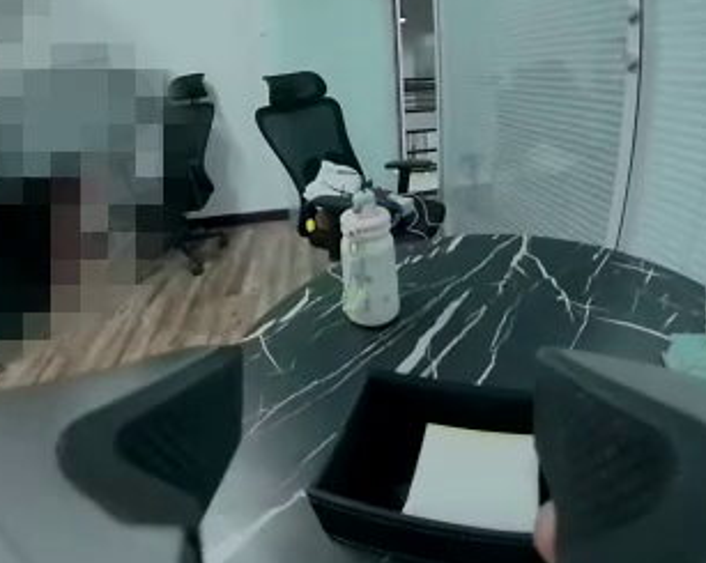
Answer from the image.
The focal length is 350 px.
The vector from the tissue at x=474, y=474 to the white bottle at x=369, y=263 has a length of 28.2 cm.
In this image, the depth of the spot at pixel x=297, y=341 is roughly 52.5 cm.
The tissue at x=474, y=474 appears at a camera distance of 26.5 cm.
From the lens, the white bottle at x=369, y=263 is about 46.9 cm away.
